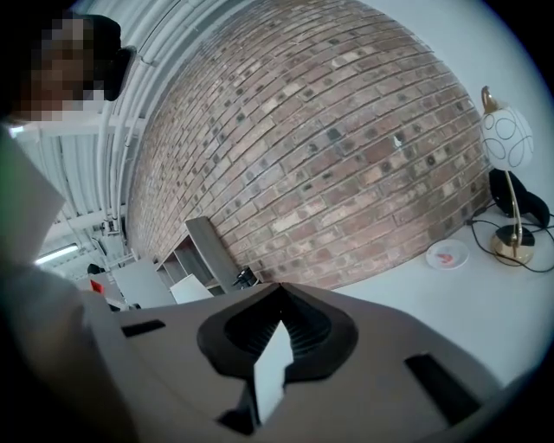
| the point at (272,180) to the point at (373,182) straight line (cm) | 34.6 |
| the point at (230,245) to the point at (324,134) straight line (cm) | 62.1 |
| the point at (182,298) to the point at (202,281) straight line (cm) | 30.2 |
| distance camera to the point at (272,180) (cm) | 47.3 |
